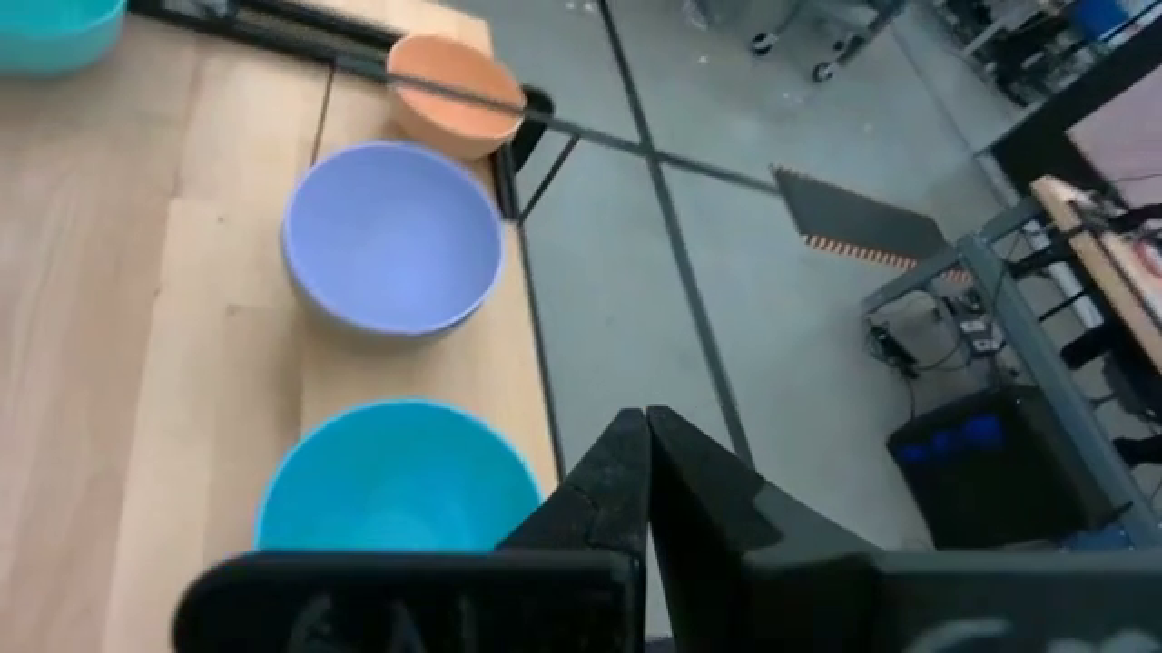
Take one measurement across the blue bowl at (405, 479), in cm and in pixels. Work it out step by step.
Actual size ≈ 13.7 cm
Opposite edges: (275, 475), (531, 475)
Apparent size = 531 − 275 = 256 px
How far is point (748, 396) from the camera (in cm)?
197.7
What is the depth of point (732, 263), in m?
2.298
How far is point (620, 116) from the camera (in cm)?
243.4
